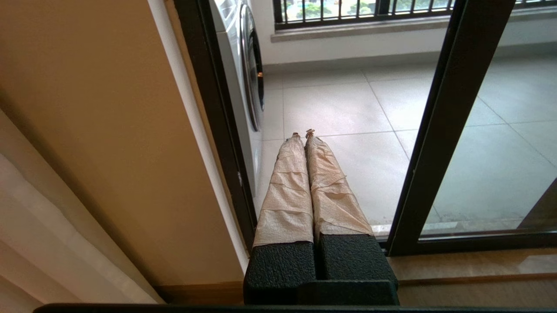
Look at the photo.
How far back from the lens is the spot at pixel <384, 217>?
(A) 1.05m
(B) 0.29m
(C) 2.01m
(D) 0.55m
A
The spot at pixel <426, 64> or the spot at pixel <134, 62>, which one's closer?
(A) the spot at pixel <426, 64>
(B) the spot at pixel <134, 62>
B
From the camera, how far is the spot at pixel <234, 272>?
(A) 0.74m
(B) 1.63m
A
Between the spot at pixel <148, 157> and the spot at pixel <218, 150>, what's closest to the camera?
(A) the spot at pixel <218, 150>
(B) the spot at pixel <148, 157>
B
The spot at pixel <234, 272> to the spot at pixel <148, 157>, how far?
(A) 0.59m
(B) 0.20m
(C) 0.41m
(D) 0.29m
C
